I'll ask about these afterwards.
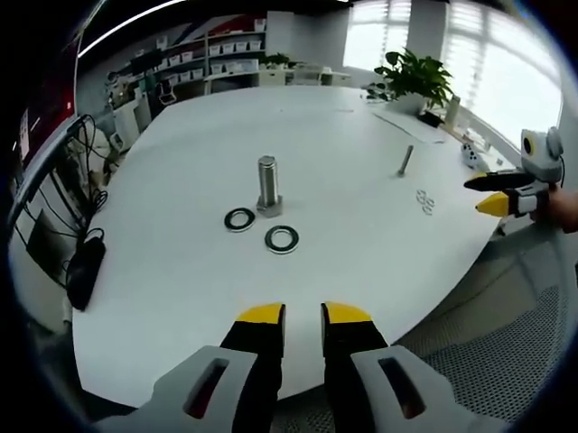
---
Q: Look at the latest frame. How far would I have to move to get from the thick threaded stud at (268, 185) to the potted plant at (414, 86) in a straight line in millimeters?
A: 941 mm
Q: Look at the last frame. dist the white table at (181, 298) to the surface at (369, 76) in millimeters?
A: 4254 mm
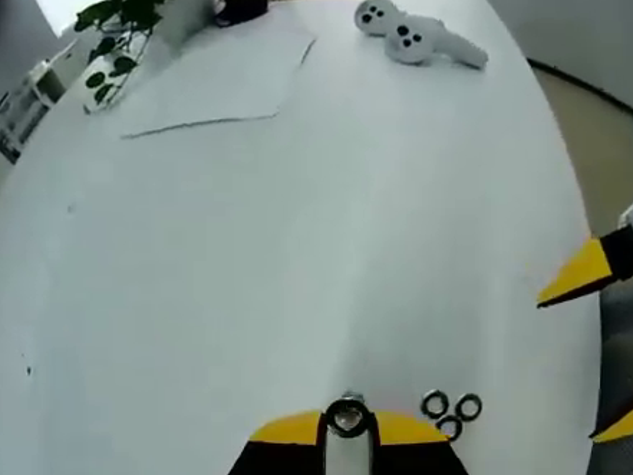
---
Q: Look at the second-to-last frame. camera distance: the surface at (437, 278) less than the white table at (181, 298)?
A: nope
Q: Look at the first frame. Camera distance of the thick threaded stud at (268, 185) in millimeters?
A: 201 mm
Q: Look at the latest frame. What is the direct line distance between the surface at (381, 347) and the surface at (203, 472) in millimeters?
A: 166 mm
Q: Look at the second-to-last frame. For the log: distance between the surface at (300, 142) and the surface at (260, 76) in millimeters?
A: 3242 mm
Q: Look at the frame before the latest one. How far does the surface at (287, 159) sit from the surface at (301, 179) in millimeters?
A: 66 mm
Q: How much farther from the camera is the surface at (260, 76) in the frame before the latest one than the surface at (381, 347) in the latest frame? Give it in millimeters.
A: 2358 mm
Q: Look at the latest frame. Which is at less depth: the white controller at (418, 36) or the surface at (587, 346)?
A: the surface at (587, 346)
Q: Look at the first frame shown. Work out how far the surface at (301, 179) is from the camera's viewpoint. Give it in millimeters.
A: 281 mm
